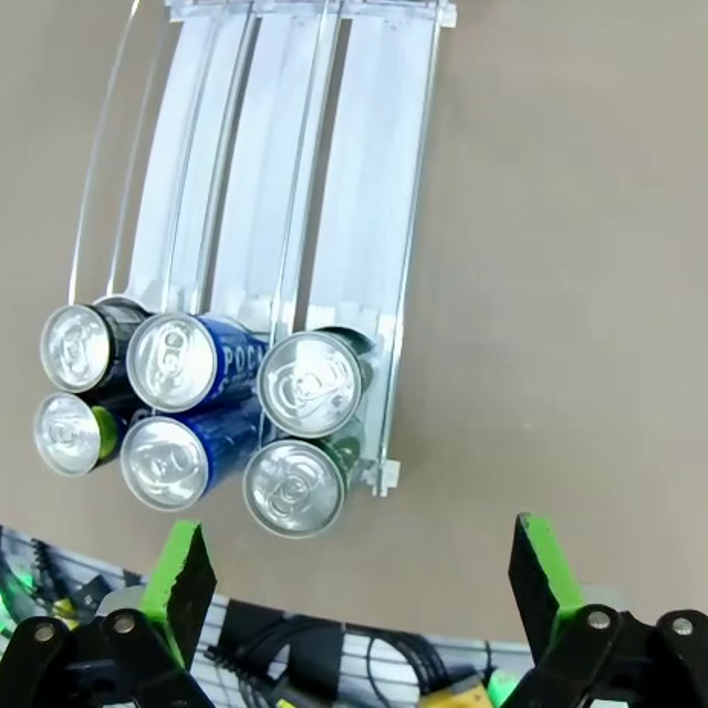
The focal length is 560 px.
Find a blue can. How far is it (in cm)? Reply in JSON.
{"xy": [178, 456], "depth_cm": 27.3}
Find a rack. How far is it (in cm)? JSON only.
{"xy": [228, 242], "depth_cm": 40.5}
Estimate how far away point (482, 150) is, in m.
0.40
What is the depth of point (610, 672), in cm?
8.2
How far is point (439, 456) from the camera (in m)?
0.41
